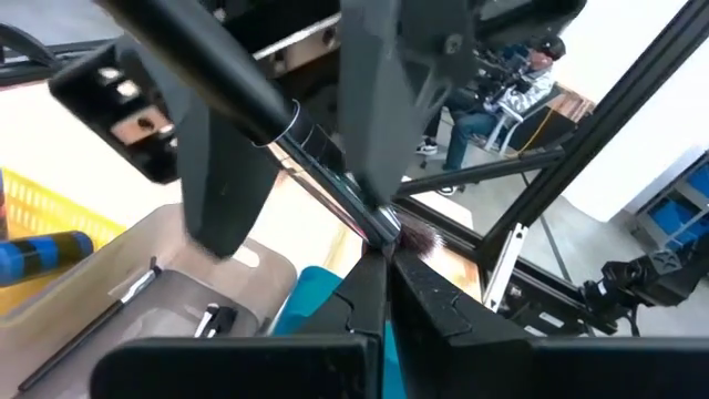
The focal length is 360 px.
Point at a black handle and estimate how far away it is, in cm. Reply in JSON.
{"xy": [173, 26], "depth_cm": 5.5}
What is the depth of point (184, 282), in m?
0.357
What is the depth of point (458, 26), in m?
0.119
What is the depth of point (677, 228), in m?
3.388
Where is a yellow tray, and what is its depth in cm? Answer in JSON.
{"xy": [42, 214], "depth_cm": 31.5}
